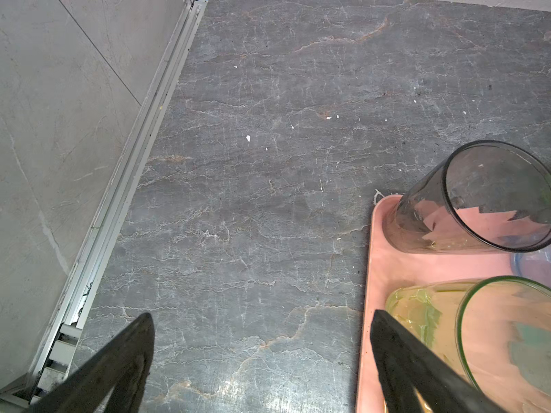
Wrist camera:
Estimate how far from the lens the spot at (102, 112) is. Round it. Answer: Its depth is about 35 cm.
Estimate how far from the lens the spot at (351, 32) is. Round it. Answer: Its depth is about 41 cm.
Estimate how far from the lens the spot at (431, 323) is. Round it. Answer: Its depth is about 19 cm.
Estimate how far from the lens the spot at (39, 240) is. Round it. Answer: Its depth is about 30 cm.
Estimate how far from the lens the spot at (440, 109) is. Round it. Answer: Its depth is about 37 cm.
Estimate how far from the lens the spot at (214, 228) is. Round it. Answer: Its depth is about 32 cm.
